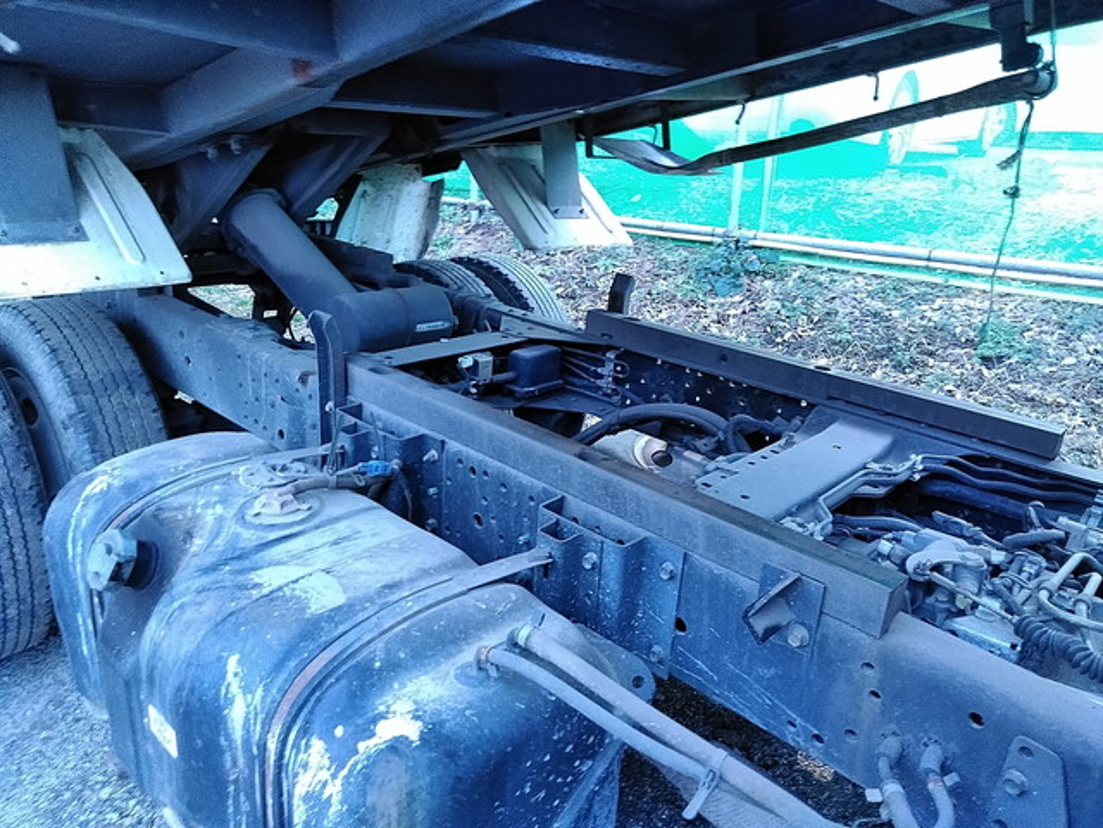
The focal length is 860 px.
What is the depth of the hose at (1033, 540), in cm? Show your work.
Opposite edges: (1002, 543), (1064, 533)
Actual size: about 9.3 cm
Size in pixels = sqrt((1064 - 1002)^2 + (543 - 533)^2) = 63 px
Distance = focal length * actual size / size in pixels = 860 * 9.3 / 63 = 127.0 cm
